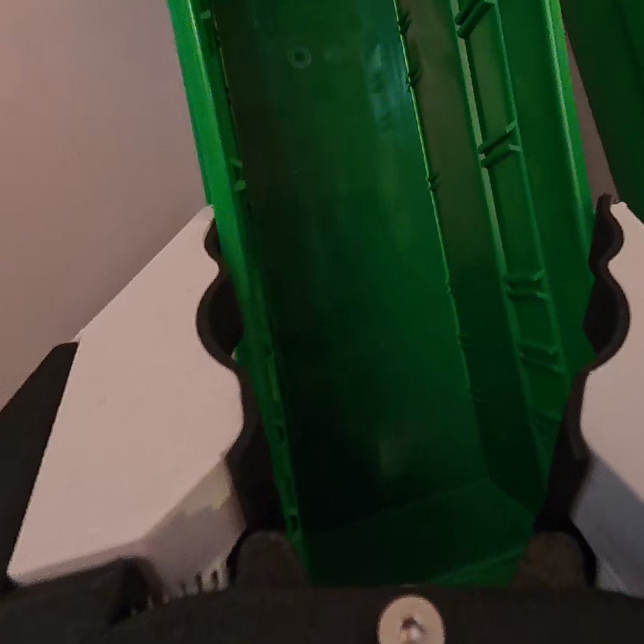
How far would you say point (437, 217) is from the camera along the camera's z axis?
226 millimetres

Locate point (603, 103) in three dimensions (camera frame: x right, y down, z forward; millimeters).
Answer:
(154, -119, 264)

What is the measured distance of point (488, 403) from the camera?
22.1 cm

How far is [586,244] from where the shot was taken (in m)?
0.138

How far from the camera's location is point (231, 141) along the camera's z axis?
0.157 metres

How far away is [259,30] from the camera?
21.2cm

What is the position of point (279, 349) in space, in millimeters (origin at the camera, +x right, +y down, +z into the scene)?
(-14, 9, 224)

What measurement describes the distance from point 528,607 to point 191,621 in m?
0.031

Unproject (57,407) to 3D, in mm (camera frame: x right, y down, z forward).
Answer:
(-35, 11, 85)

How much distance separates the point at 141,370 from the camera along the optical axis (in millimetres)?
89

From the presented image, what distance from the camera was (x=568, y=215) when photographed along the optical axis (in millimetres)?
142

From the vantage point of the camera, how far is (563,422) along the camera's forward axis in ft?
0.236

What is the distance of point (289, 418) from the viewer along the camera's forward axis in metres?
0.228
